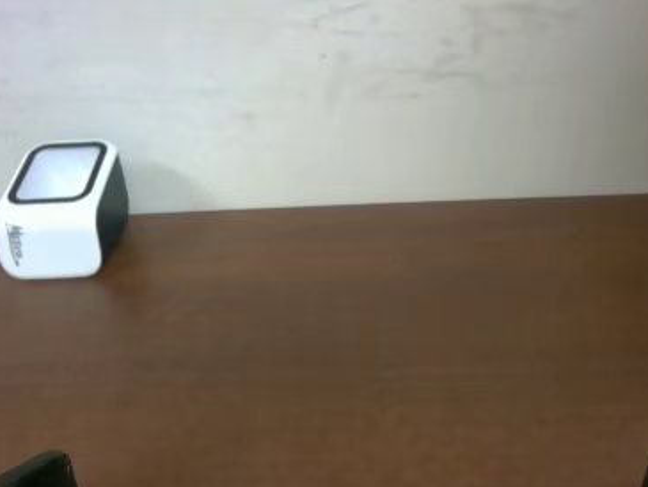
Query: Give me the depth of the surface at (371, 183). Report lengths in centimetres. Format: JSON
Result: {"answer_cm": 62.9}
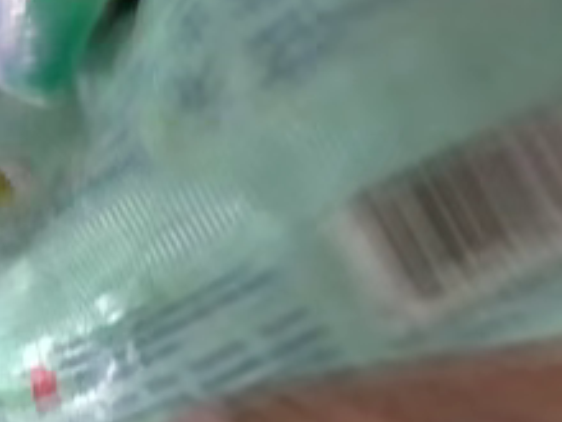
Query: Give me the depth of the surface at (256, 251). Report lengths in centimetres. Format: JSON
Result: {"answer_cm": 10.2}
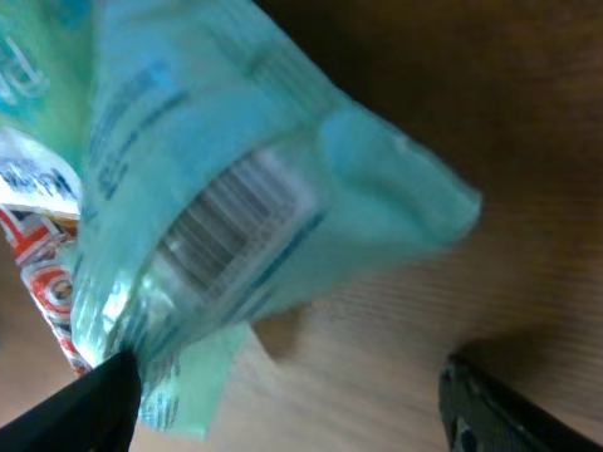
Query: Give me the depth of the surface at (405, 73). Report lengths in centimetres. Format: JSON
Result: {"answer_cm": 7.9}
